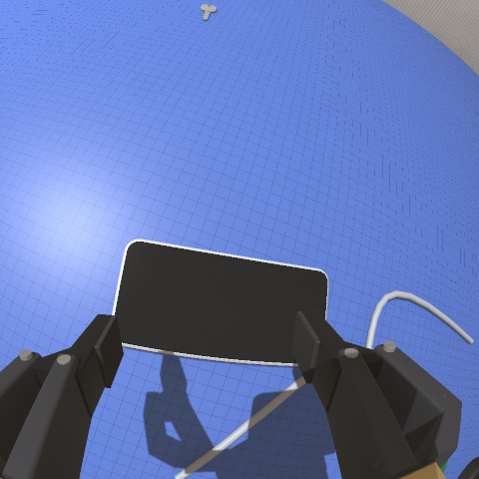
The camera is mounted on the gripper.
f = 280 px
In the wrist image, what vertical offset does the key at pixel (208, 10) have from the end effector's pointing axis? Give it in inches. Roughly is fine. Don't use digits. up by eleven inches
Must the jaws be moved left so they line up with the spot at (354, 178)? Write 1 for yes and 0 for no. 0
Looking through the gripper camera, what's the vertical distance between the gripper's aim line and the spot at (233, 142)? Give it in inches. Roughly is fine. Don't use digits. up by three inches
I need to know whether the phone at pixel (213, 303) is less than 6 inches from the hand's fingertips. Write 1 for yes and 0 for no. 1
